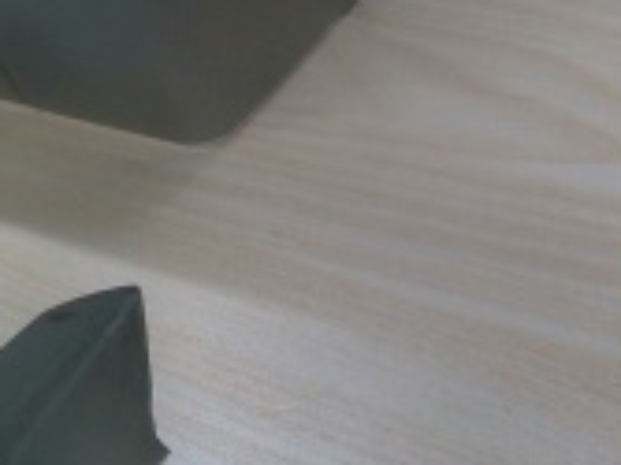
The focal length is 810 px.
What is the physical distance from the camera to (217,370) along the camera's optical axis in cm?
14.2

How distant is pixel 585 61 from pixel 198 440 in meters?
0.121

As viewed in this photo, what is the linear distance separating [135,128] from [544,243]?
0.095m

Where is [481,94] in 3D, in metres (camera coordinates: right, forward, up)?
(0.039, 0.181, 0.031)

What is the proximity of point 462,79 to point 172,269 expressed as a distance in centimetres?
7.9

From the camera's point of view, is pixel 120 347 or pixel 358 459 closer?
pixel 120 347

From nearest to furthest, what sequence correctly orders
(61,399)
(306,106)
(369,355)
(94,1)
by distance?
(61,399) < (369,355) < (94,1) < (306,106)

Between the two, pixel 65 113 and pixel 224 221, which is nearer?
pixel 224 221

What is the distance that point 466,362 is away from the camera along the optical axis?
0.133m

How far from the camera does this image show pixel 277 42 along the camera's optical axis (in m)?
0.187

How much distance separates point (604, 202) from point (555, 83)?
0.130ft

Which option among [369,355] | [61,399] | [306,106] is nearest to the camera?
[61,399]

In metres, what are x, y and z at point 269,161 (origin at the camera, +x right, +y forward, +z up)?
(-0.008, 0.177, 0.015)

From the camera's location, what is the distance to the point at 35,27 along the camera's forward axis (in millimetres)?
174

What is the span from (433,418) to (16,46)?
0.122 m

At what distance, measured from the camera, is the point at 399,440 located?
12.6cm

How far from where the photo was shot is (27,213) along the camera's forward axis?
0.586ft

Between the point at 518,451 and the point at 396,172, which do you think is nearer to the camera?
the point at 518,451

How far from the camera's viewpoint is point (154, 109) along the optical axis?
7.01 inches

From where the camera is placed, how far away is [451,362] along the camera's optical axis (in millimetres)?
134

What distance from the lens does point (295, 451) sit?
128 mm

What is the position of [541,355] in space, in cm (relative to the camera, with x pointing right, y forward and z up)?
(3.9, 13.1, -2.1)

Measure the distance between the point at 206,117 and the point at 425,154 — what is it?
0.157 ft
